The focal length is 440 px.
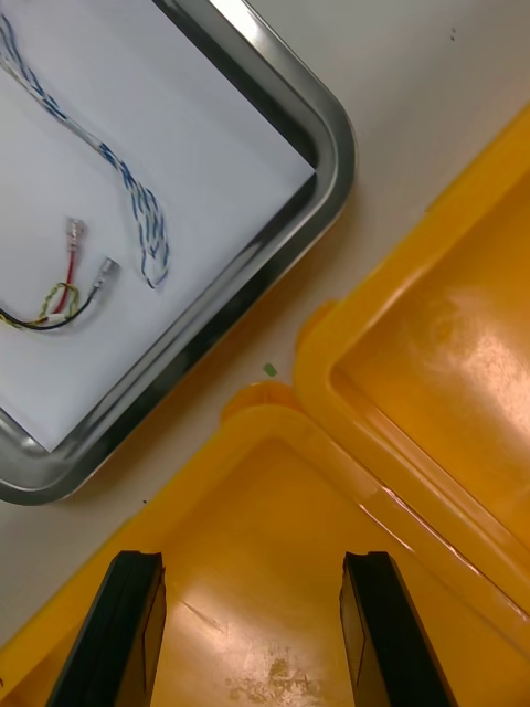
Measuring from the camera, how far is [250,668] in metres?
0.28

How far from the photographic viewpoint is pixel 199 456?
0.604ft

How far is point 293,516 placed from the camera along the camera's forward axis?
0.26m

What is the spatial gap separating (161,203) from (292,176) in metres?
0.07

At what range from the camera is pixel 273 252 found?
0.670ft

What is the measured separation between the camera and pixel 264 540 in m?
0.27

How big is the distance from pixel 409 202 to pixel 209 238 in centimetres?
10.7

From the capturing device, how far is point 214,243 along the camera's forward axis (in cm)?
22.8

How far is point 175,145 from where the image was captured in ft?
0.71

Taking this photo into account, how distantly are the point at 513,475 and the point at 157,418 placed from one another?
0.701ft

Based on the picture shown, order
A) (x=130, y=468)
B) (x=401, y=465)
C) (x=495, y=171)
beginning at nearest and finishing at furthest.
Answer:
(x=495, y=171)
(x=401, y=465)
(x=130, y=468)

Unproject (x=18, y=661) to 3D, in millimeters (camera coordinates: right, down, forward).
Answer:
(-113, 147, 206)

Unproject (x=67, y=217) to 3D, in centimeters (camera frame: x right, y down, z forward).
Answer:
(-9.8, -7.1, 22.6)

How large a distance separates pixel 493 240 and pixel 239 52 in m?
0.16

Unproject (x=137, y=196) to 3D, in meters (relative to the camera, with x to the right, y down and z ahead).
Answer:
(-0.061, -0.081, 0.224)

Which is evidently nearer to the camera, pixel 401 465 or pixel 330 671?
pixel 401 465

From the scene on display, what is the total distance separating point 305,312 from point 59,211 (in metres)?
0.14

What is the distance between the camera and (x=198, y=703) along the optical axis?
0.29 meters

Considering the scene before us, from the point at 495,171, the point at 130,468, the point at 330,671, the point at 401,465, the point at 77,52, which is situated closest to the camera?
the point at 495,171

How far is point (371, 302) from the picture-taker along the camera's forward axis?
0.17 meters

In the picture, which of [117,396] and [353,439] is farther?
[117,396]

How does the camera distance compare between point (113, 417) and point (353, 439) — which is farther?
point (113, 417)

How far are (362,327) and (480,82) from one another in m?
0.15
